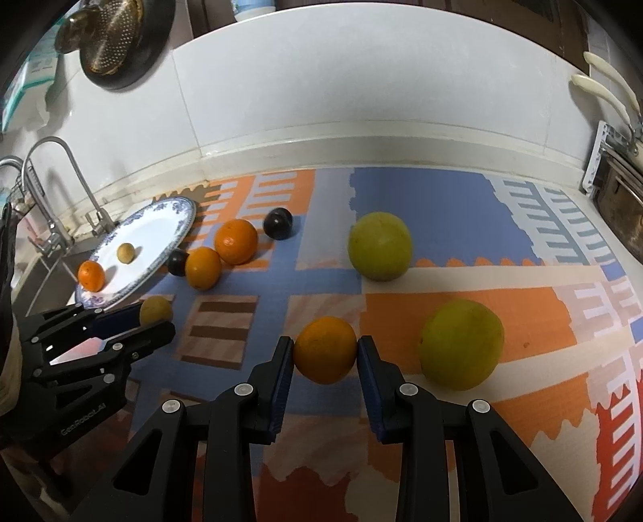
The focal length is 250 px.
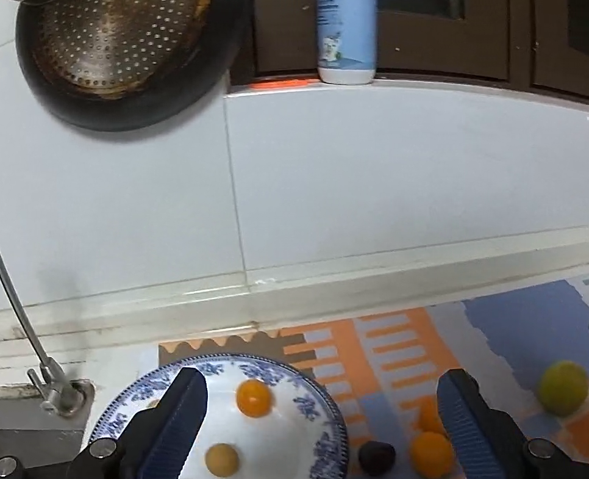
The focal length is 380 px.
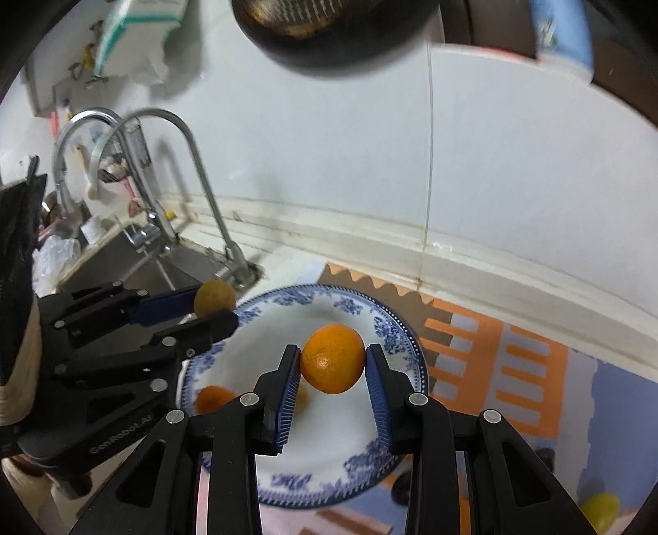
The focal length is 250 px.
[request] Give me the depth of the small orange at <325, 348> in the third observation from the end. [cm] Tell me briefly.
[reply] I'd estimate 10.7 cm.
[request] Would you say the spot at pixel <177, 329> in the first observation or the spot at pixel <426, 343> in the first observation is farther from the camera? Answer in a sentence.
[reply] The more distant is the spot at pixel <177, 329> in the first observation.
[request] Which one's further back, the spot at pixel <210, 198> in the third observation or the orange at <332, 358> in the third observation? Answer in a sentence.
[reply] It would be the spot at pixel <210, 198> in the third observation.
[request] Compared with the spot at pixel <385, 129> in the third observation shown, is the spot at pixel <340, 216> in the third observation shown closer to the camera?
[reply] no
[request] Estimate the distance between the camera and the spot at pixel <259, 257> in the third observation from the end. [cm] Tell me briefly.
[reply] Maybe 21.5 cm.
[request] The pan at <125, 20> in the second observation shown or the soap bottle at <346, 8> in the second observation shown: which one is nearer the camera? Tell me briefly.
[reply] Closer: the pan
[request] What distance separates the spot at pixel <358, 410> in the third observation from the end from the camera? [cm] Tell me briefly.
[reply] It's 12.4 cm away.
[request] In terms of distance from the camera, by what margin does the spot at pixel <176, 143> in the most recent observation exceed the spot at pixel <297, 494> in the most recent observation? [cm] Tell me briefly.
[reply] Roughly 25.1 cm farther from the camera.
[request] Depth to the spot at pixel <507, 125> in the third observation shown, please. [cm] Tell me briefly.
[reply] Roughly 13.6 cm.
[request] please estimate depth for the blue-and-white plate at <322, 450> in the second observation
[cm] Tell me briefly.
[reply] It's 24.7 cm away.
